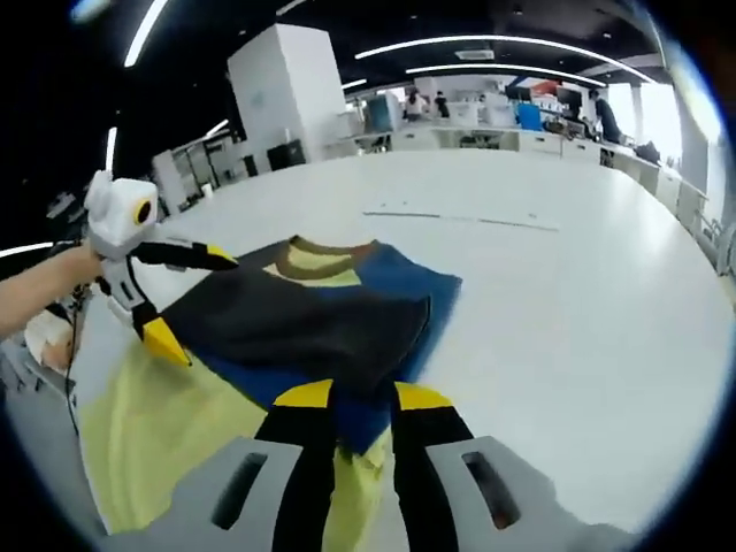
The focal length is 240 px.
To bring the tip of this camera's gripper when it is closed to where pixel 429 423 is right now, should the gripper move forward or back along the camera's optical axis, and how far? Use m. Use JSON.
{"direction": "back", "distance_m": 0.055}

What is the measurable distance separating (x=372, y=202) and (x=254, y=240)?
0.217 metres

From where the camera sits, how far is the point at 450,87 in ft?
15.388

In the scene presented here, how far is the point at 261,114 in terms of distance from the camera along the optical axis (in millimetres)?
2381

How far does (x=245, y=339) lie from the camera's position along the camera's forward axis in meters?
0.193

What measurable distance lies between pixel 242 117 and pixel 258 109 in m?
0.364

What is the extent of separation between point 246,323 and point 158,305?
0.256 m

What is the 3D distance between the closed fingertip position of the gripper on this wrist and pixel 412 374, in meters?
0.023

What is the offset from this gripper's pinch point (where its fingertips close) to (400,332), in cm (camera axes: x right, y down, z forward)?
(1.4, -1.8, 3.3)

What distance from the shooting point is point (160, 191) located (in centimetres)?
446.7

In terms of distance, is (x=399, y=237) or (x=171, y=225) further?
(x=171, y=225)

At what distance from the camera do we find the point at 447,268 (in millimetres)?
224

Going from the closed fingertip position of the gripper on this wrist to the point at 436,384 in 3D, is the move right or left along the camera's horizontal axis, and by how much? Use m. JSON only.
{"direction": "right", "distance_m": 0.034}

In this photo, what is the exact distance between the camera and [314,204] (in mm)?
482

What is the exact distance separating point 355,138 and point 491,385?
2523mm

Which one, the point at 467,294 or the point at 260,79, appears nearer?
the point at 467,294

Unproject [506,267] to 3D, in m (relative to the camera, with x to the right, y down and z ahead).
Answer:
(0.138, -0.010, 0.204)

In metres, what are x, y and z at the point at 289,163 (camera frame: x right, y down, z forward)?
(-0.812, -1.257, 2.408)

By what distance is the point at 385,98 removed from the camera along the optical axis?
5.764 ft

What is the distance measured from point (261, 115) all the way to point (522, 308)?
11.034 ft

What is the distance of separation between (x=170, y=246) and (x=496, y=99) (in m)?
2.383

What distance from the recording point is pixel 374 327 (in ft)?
0.566

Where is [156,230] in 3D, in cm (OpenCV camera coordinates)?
(-24.5, -5.6, 21.0)

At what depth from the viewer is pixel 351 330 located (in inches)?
6.91

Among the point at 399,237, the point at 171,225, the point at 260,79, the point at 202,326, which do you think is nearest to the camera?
the point at 202,326

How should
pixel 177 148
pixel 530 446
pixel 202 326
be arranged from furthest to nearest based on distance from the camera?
pixel 177 148 > pixel 202 326 > pixel 530 446

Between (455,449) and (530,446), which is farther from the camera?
(530,446)
